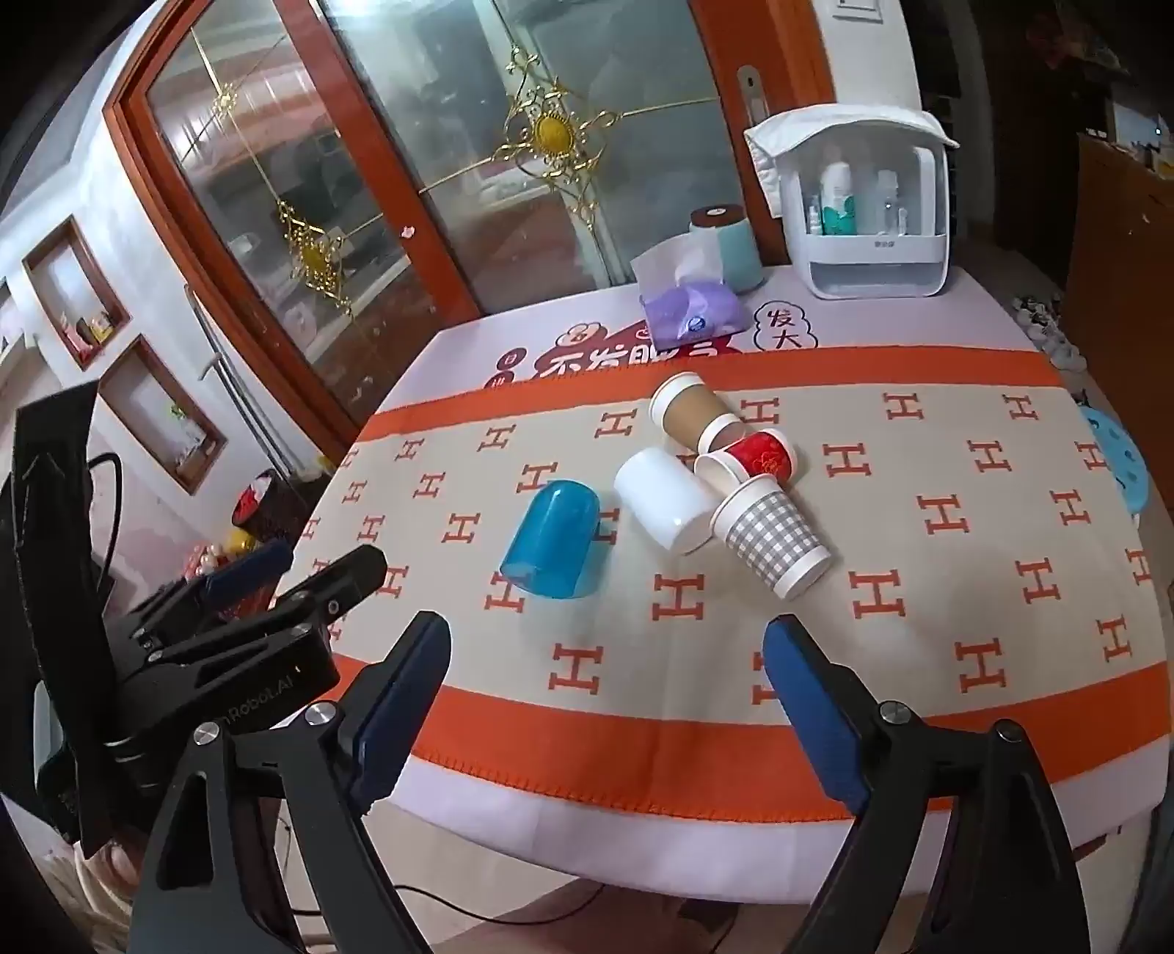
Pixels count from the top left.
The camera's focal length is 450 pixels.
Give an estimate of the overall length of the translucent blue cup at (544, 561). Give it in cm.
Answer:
Roughly 11.5 cm
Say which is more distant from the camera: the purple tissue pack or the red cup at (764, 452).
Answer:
The purple tissue pack
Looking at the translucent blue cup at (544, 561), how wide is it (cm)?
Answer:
Roughly 7.0 cm
